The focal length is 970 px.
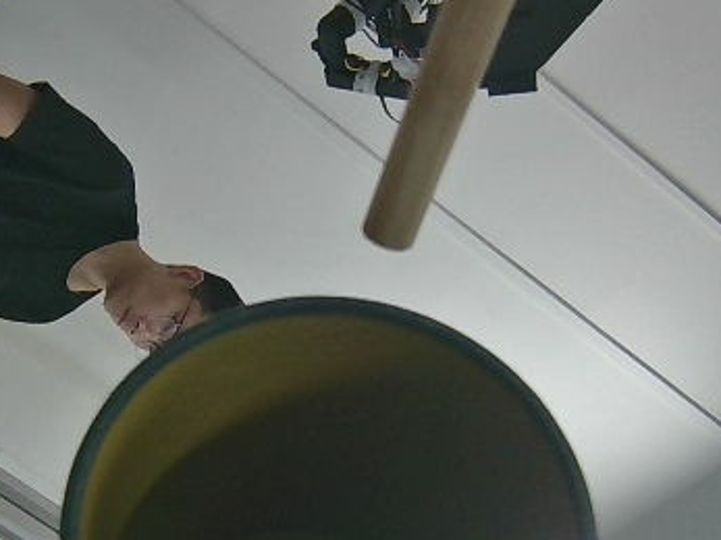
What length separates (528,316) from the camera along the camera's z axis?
2723mm

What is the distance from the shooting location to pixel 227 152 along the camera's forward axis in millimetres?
2593

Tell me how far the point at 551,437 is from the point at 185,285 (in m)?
1.680

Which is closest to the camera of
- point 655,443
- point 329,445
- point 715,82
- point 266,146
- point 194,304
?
point 329,445

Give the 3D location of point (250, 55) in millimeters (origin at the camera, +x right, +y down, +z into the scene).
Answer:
(-277, -534, 2459)

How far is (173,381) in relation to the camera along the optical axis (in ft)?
0.526

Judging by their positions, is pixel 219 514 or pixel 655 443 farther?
pixel 655 443

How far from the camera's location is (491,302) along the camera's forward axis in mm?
2715

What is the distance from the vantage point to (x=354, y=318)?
0.166 m

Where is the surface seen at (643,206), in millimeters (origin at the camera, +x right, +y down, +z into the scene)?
(702, -154, 2520)

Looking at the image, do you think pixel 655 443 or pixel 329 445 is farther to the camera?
pixel 655 443

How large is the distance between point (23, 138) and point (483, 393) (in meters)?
1.598

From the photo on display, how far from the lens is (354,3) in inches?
45.15

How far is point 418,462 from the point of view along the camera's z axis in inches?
7.49

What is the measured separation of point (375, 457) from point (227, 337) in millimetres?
50

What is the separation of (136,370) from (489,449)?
0.065 meters

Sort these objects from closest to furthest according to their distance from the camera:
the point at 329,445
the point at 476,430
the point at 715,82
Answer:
1. the point at 476,430
2. the point at 329,445
3. the point at 715,82

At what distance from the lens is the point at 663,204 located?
8.233 ft

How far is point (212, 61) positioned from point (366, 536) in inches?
93.32

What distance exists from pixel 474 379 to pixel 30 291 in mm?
1765

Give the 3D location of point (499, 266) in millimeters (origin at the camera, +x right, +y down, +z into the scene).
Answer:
(371, -6, 2655)

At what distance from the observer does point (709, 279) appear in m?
2.598
